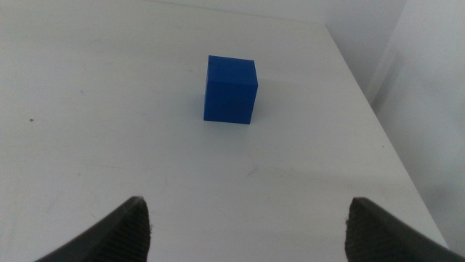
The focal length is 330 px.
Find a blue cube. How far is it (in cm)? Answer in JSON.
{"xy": [229, 90], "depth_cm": 33.4}
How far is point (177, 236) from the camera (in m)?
0.239
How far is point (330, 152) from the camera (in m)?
0.343
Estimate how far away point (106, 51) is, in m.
0.412
